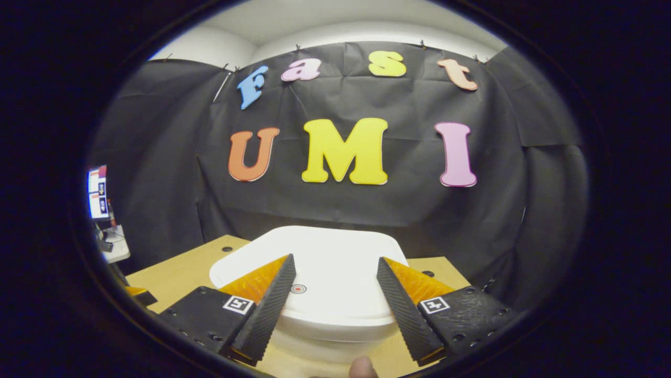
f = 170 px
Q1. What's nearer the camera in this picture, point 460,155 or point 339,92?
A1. point 460,155

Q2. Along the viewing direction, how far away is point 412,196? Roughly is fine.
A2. 586 millimetres

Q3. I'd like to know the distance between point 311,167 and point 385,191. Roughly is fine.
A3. 323 millimetres

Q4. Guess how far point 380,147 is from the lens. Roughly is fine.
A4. 609 millimetres

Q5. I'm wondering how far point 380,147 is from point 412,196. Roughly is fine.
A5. 247 millimetres

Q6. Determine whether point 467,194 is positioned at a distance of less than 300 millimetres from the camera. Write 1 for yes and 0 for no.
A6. 0

